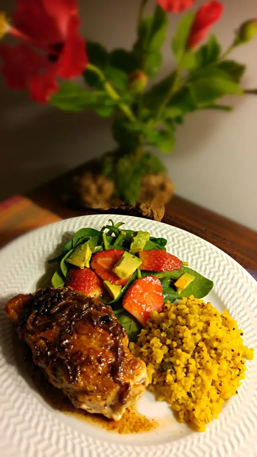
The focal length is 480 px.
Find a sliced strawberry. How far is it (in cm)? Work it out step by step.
Position in the image: (143, 298)
Endpoints: (134, 317), (155, 276)
Apparent size = √((155 - 134)² + (317 - 276)²) = 46 px
Physical size ≈ 3.7 cm
Depth = focal length · physical size / apparent size = 480 · 3.7 / 46 = 38.6 cm
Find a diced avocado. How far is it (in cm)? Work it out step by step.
Position in the image: (126, 265)
Endpoints: (116, 274), (135, 257)
Apparent size = √((135 - 116)² + (274 - 257)²) = 25 px
Physical size ≈ 2.2 cm
Depth = focal length · physical size / apparent size = 480 · 2.2 / 25 = 42.2 cm
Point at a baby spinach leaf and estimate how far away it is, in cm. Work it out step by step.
Position in the image: (191, 289)
Endpoints: (141, 275), (212, 287)
Apparent size = √((212 - 141)² + (287 - 275)²) = 72 px
Physical size ≈ 6.1 cm
Depth = focal length · physical size / apparent size = 480 · 6.1 / 72 = 40.7 cm
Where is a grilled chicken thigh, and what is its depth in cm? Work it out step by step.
Position in the image: (79, 349)
Endpoints: (22, 294), (133, 401)
Apparent size = √((133 - 22)² + (401 - 294)²) = 154 px
Physical size ≈ 10.6 cm
Depth = focal length · physical size / apparent size = 480 · 10.6 / 154 = 33.0 cm
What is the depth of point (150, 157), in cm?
23.8
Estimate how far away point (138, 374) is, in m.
0.331
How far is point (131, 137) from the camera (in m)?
0.230
